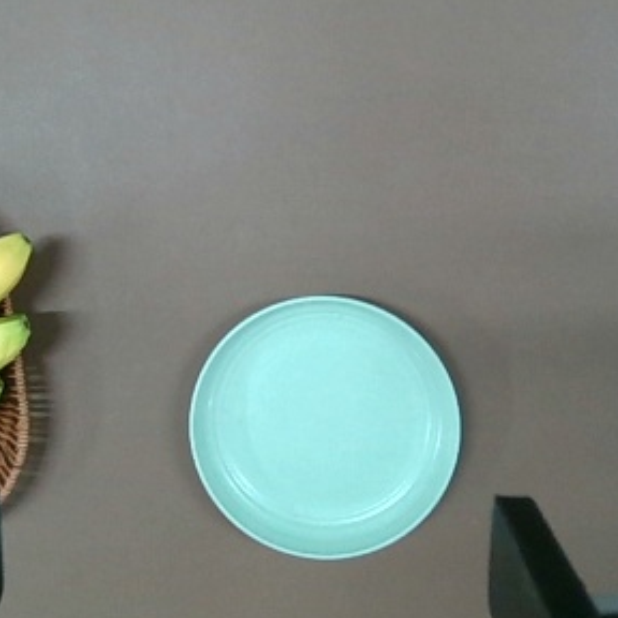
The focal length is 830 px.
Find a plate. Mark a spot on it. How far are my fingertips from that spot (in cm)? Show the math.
Where the fingertips would meet: at (248, 542), depth ≈ 16.4 cm
Plate: at (325, 425), depth ≈ 62.8 cm
Ahead = object depth − fingertip depth = 62.8 − 16.4 = 46.4 cm
Right of the fingertips ≈ 2.9 cm
Down from the fingertips ≈ 8.7 cm
Straight-line distance = √(ahead² + right² + down²) = √(46.4² + 2.9² + 8.7²) = 47.3 cm
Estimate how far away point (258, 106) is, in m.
0.616
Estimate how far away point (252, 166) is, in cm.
62.0
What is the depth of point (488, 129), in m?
0.608
